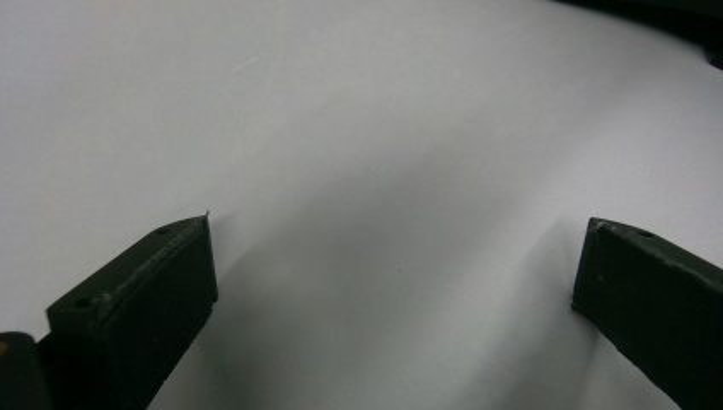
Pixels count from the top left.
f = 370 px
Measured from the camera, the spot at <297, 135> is 13.0 cm away.
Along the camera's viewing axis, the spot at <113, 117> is 13.3 cm out.
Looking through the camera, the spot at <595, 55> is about 14.5 cm away.
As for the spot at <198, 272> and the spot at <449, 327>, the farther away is the spot at <449, 327>.
